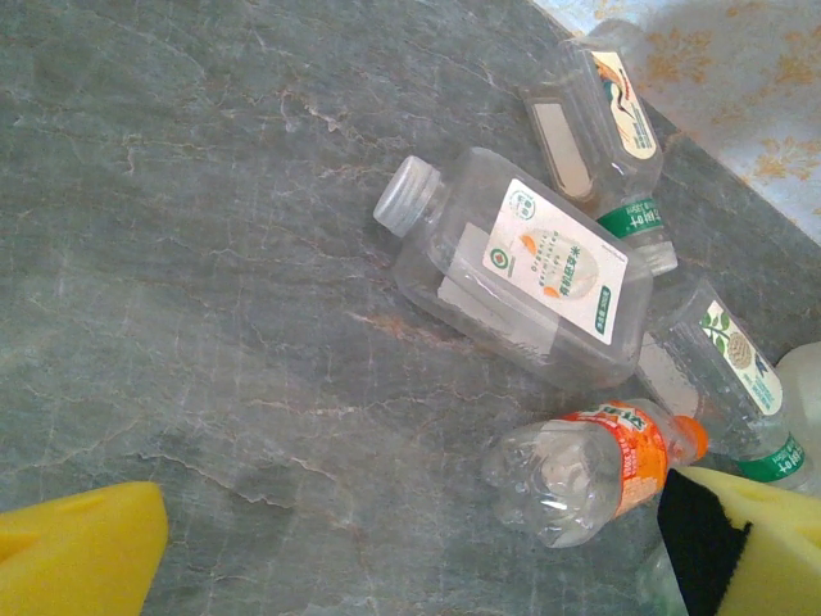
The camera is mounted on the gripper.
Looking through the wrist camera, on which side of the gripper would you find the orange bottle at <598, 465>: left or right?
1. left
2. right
2
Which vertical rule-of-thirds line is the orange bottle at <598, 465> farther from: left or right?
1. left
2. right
1
